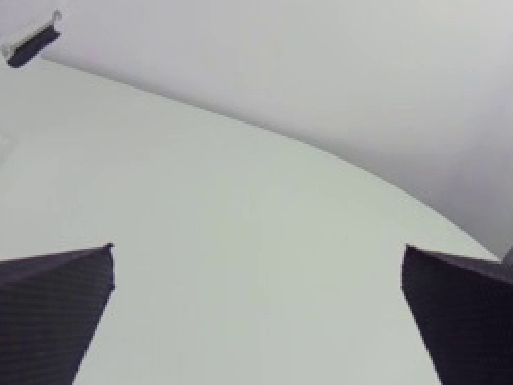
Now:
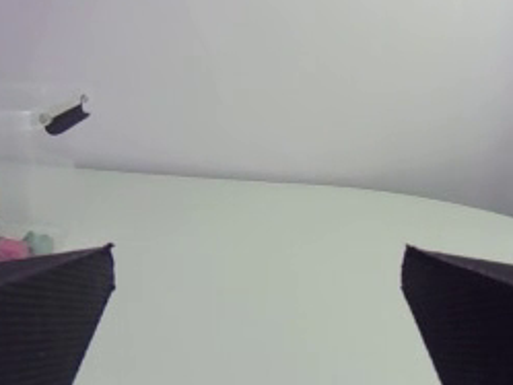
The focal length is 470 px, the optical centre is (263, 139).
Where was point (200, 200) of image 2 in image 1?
[159, 126]
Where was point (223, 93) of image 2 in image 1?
[210, 15]
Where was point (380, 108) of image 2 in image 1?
[366, 73]
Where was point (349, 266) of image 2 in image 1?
[291, 247]
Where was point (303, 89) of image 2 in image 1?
[294, 33]
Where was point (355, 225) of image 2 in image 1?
[308, 194]
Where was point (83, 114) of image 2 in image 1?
[53, 35]
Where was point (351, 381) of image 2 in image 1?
out of view
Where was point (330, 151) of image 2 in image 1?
[304, 101]
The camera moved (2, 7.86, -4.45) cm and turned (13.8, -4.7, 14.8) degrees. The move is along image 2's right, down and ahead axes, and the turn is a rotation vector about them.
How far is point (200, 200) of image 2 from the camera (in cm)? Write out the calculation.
Same point in image 1: (159, 126)
Lens distortion: small
Without the rotation = (159, 126) rotated by (-13.8, 4.7, -14.8) degrees = (211, 262)
Disparity in y = 262 - 200 = 62 px
Pixels from centre = 262 - 139 = 123 px
Depth = (focal length · move down - pixels from centre · move ahead) / disparity = (470 · 7.86 - 123 · (-4.45)) / 62 = (3694.2 - (-547.35)) / 62 = 4241.55 / 62 = 68.4 cm
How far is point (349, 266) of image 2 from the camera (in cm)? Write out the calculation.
Same point in image 1: (291, 247)
Lens distortion: too large to triangulate
Estimated depth ≈ 51.9 cm
